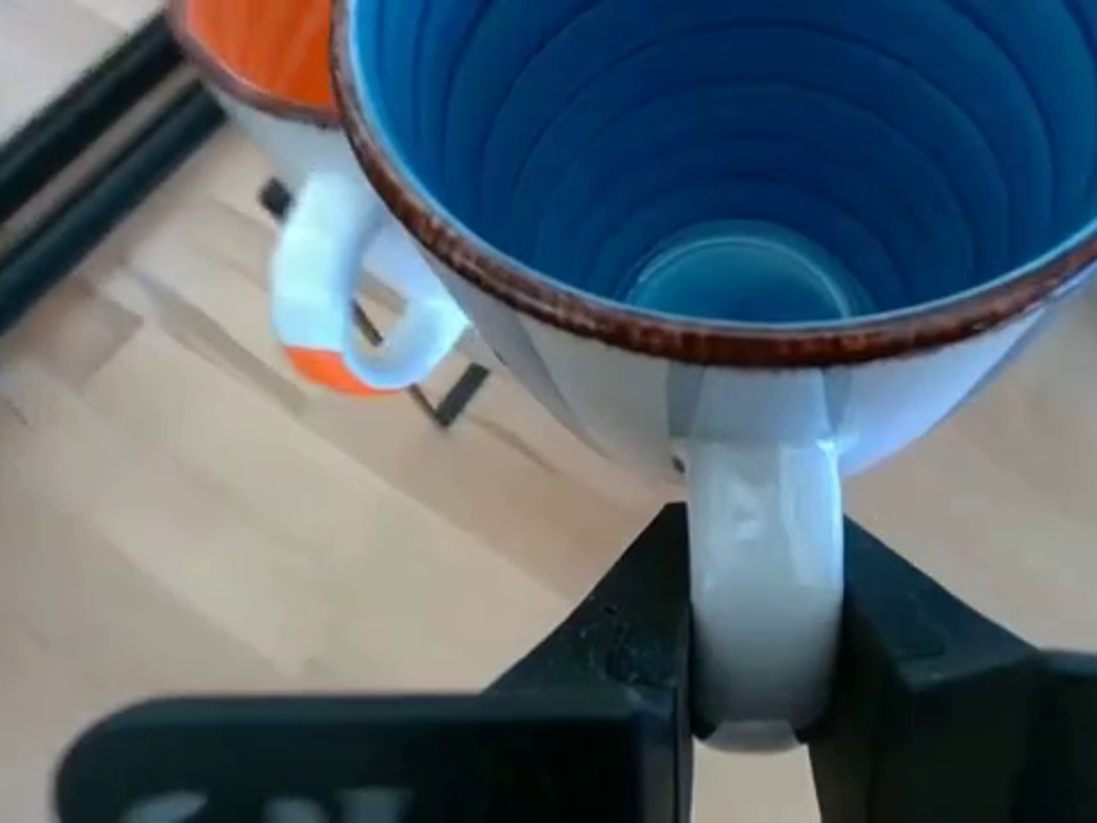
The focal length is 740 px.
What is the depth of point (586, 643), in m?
0.064
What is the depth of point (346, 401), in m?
0.376
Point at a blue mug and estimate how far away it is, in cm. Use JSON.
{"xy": [757, 206], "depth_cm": 14.9}
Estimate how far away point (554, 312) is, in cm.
6.3
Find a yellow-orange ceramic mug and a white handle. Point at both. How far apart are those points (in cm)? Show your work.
Yellow-orange ceramic mug: pixel (254, 42), depth ~ 13.9 cm
White handle: pixel (762, 483), depth ~ 7.9 cm
Offset in the image plane ~ 11.6 cm
Depth offset = 13.9 - 7.9 = 6.0 cm
Distance = sqrt(offset in the image plane**2 + depth offset**2) = sqrt(11.6**2 + 6.0**2) = 13.1 cm
